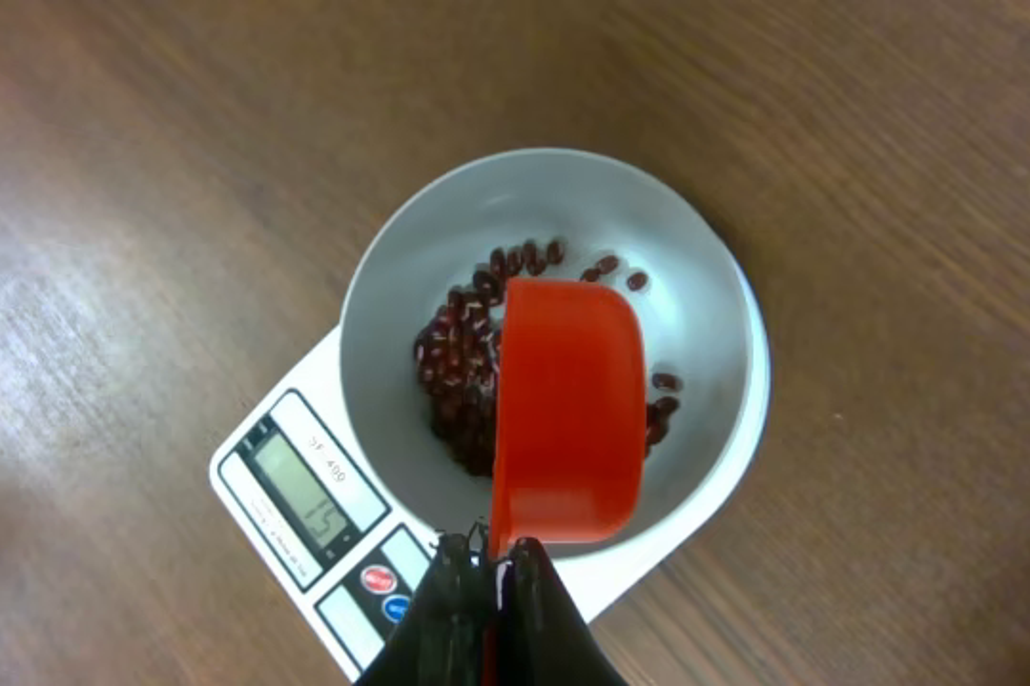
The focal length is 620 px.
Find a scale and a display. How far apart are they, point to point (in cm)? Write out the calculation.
Scale: at (344, 545), depth ~ 25.1 cm
Display: at (281, 464), depth ~ 26.0 cm
Offset across the image ~ 4.3 cm
Depth offset = 26.0 - 25.1 = 0.9 cm
Distance = sqrt(offset across the image**2 + depth offset**2) = sqrt(4.3**2 + 0.9**2) = 4.4 cm
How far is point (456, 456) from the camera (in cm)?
21.1
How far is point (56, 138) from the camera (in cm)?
33.1
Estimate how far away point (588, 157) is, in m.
0.18
